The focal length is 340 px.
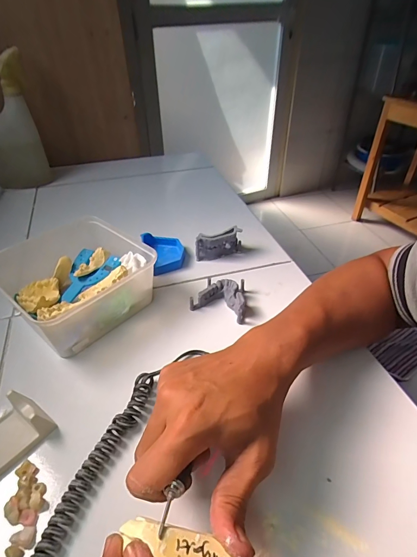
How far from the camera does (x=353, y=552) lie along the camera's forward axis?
248 millimetres

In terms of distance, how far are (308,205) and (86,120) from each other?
1681 mm

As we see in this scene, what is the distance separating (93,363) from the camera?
39.2 centimetres

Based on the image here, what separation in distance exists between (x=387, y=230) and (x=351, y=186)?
0.67m

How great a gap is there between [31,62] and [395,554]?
2.881 ft

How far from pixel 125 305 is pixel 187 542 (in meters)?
0.27

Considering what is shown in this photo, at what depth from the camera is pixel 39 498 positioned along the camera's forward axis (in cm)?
27.1

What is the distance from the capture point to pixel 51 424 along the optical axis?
317 mm

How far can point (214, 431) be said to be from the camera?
0.739ft

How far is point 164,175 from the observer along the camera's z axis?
774mm

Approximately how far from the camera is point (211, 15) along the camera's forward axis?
1563mm

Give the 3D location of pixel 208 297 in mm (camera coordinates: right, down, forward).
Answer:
(0, 25, 444)

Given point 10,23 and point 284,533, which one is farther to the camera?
point 10,23

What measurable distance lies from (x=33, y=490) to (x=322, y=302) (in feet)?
1.00

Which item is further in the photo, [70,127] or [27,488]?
[70,127]

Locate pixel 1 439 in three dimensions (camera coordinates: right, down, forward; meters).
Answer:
(-0.189, 0.146, 0.311)

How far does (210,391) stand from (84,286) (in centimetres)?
27.1

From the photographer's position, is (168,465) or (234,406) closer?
(168,465)

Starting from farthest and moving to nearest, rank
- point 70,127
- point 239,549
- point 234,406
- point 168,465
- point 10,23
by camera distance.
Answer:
point 70,127, point 10,23, point 234,406, point 168,465, point 239,549

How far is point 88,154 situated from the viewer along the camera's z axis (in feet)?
2.62

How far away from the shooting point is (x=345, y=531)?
10.17 inches

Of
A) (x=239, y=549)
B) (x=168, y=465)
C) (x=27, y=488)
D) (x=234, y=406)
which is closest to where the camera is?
(x=239, y=549)

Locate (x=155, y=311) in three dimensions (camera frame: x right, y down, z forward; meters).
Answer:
(-0.069, 0.043, 0.441)
